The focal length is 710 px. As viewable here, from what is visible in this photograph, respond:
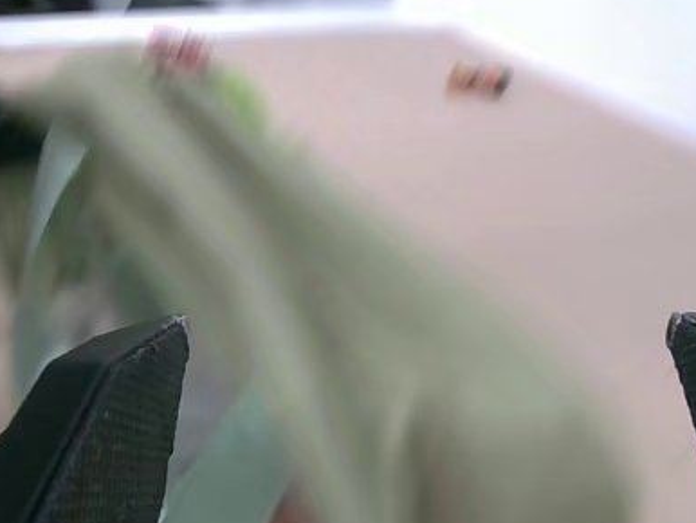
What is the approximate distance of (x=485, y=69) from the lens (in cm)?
84.2

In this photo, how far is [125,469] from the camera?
79 mm

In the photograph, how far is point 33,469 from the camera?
0.208ft

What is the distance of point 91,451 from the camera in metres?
0.069

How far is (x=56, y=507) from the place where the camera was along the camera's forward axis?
0.205 feet
